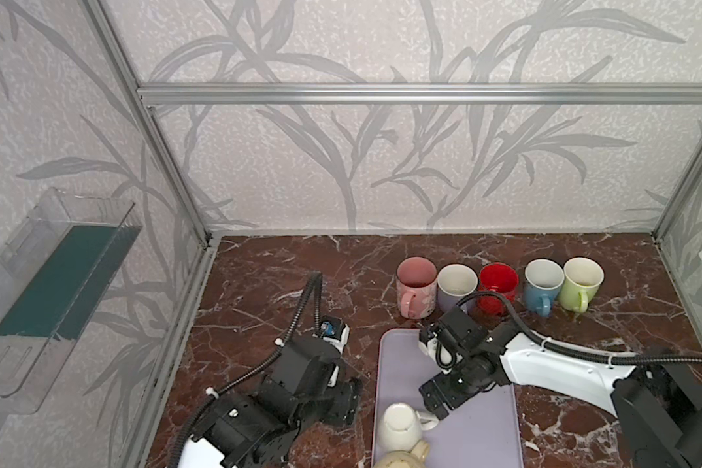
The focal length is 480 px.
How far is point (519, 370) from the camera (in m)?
0.647
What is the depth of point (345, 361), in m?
1.003
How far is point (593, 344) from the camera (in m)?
1.035
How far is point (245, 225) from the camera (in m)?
1.265
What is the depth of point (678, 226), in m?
1.225
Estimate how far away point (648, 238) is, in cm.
125.1
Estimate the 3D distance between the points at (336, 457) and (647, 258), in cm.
87.6
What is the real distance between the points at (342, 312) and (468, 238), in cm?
38.7
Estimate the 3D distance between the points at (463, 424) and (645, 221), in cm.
75.2
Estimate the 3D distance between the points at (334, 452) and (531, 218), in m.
0.759
